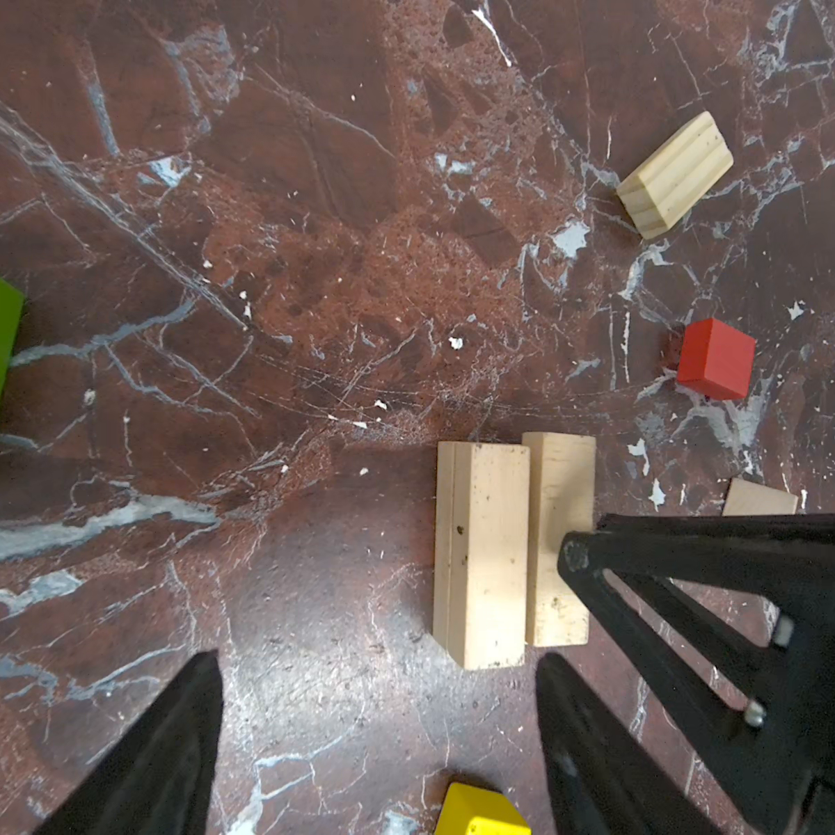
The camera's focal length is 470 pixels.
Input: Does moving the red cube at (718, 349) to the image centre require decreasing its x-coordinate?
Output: yes
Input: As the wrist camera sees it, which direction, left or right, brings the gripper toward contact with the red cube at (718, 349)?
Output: right
